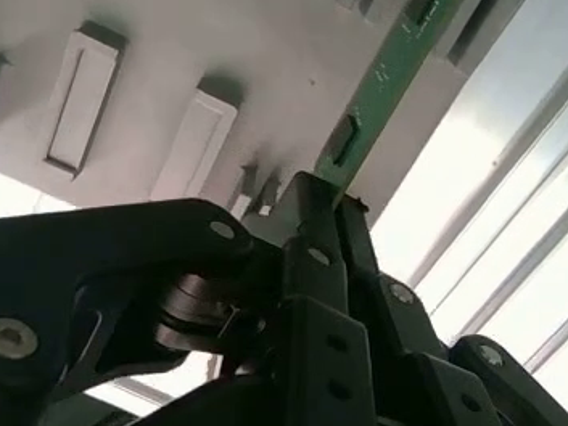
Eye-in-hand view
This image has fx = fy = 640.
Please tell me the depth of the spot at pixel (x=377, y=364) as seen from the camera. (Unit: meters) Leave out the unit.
0.115
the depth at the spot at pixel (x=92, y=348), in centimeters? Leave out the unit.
9.9
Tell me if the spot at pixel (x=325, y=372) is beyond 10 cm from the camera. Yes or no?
No
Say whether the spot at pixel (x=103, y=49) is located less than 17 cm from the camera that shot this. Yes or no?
No
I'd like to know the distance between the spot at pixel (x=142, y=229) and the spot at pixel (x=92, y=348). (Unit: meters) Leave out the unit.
0.021
